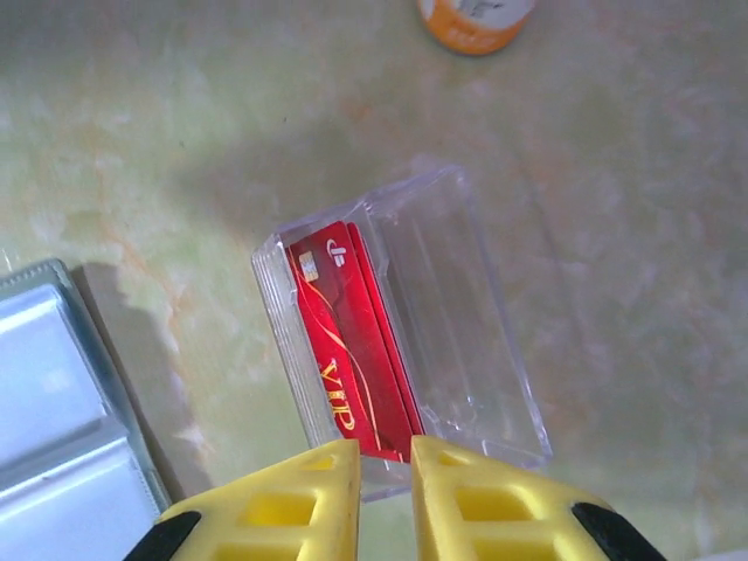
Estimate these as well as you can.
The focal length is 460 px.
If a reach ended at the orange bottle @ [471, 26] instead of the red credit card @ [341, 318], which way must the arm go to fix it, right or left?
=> left
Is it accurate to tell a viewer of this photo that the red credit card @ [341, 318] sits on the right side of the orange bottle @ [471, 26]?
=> no
